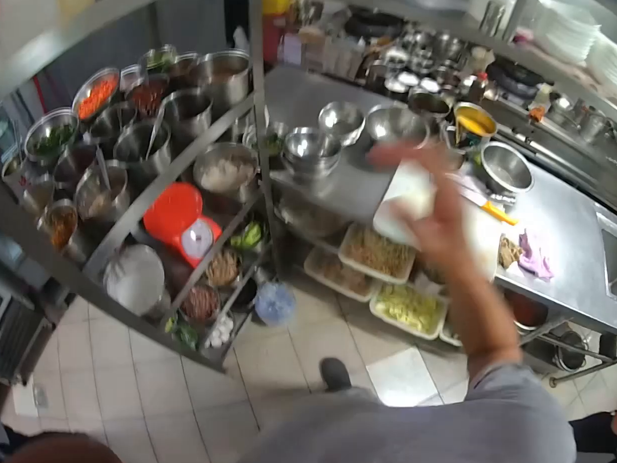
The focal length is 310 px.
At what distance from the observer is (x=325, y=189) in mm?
992

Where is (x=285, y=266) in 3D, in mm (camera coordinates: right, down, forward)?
(-126, 186, 1641)

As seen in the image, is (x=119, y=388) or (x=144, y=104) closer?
(x=144, y=104)

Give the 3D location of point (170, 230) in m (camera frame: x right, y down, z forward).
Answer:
(-0.360, 0.002, 0.745)

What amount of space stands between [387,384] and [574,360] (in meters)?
1.064

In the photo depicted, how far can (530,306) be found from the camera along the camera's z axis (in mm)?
989

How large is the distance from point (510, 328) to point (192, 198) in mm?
744

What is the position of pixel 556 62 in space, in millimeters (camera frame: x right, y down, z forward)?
(543, -372, 437)

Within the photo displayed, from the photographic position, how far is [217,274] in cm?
109.4

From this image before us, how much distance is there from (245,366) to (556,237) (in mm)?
1486

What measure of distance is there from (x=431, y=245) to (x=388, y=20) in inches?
85.20

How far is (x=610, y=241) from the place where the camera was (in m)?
0.928

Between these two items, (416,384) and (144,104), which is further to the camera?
(416,384)

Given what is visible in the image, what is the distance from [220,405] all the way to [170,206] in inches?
42.14

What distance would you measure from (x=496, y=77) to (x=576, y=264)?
1376 mm

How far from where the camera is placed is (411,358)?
4.750 feet

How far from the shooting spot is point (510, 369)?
0.285m

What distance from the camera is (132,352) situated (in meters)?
1.432

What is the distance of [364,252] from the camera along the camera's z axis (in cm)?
109.7

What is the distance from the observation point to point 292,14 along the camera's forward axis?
77.60 inches
